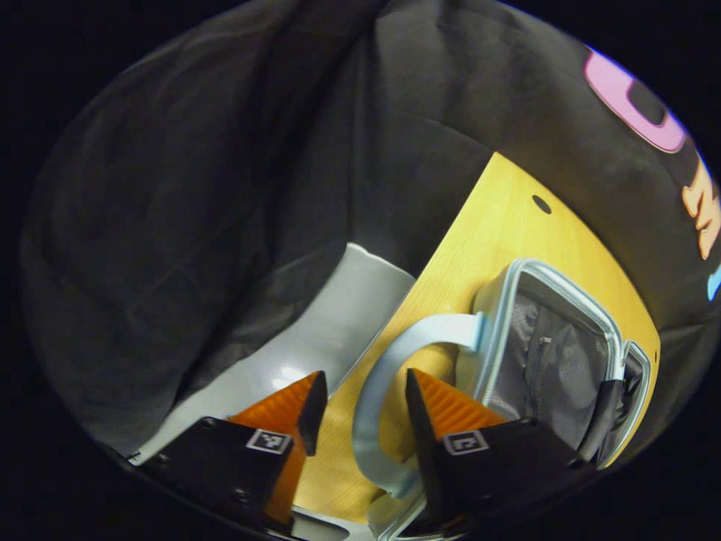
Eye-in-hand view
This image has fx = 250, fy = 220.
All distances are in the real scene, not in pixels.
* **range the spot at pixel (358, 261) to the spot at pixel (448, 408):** 95.2 centimetres.
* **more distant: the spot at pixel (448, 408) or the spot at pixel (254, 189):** The spot at pixel (254, 189).
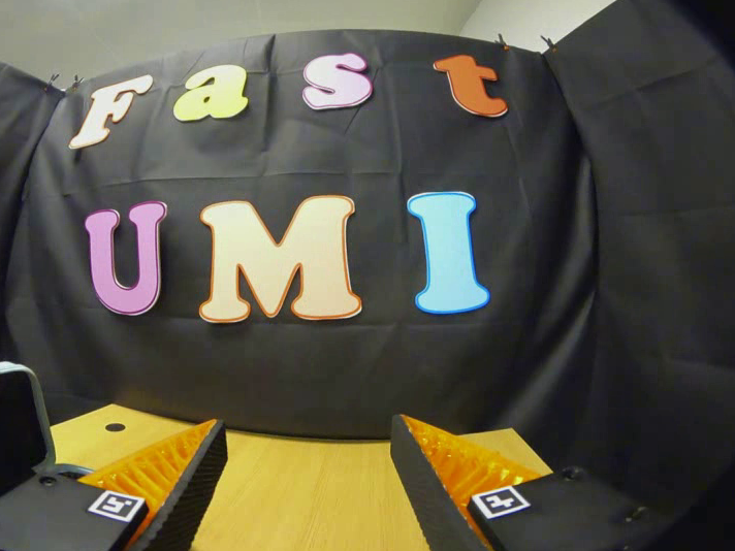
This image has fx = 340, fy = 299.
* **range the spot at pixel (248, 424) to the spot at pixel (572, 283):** 91.5 centimetres.
